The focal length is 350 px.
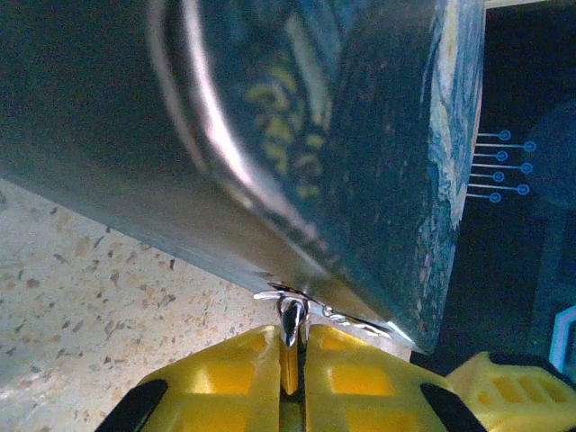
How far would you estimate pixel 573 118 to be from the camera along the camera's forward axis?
0.563 metres

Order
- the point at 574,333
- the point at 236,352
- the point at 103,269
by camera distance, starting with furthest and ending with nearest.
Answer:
the point at 574,333, the point at 103,269, the point at 236,352

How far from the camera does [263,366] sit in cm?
6.8

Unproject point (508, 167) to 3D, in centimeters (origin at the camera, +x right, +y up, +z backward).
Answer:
(38.2, 8.3, -60.2)

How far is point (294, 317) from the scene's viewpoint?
0.087 metres

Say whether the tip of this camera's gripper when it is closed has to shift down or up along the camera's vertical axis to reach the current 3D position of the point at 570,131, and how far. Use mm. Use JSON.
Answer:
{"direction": "up", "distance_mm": 170}

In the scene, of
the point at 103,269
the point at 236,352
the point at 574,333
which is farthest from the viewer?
the point at 574,333

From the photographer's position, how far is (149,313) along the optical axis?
0.360ft

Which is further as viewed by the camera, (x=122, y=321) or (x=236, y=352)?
(x=122, y=321)

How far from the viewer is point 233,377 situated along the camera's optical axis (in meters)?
0.071

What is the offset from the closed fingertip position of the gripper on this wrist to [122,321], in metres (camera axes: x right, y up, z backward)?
(-0.049, 0.003, -0.008)

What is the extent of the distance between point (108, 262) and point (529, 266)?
2.176 ft

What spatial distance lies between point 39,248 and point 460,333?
682 millimetres

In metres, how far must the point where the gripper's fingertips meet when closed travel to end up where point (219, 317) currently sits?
0.055

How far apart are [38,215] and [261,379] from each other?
6.2 cm

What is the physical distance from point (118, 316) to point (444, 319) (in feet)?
2.136

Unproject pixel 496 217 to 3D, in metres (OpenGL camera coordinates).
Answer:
(0.363, -0.003, -0.605)

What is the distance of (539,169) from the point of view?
0.580 metres

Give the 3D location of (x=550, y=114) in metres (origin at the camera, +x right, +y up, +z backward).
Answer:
(0.438, 0.168, -0.578)

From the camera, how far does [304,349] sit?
0.251 ft

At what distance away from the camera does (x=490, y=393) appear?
127mm

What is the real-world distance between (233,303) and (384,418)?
0.097 m

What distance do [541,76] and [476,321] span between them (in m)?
0.434

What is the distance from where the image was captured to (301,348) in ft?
0.258

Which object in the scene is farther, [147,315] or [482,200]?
[482,200]

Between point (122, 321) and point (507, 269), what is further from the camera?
point (507, 269)

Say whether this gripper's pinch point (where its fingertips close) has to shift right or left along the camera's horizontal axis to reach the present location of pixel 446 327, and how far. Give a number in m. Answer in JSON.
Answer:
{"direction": "right", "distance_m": 0.286}
